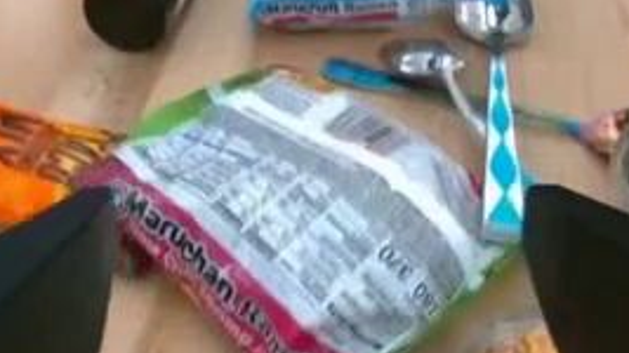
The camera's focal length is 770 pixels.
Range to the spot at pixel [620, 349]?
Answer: approx. 0.09 meters
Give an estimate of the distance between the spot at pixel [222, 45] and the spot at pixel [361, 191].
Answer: approx. 0.17 meters
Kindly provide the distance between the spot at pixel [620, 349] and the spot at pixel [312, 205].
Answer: approx. 0.17 meters
